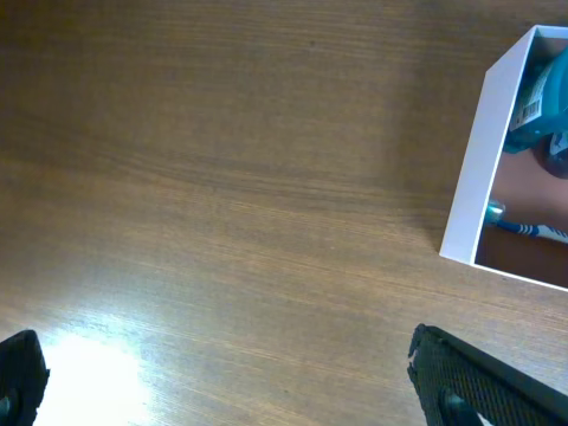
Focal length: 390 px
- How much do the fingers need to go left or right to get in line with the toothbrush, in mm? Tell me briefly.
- 289 mm to the right, approximately.
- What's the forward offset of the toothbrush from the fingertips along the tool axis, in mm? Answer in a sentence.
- The toothbrush is 247 mm ahead.
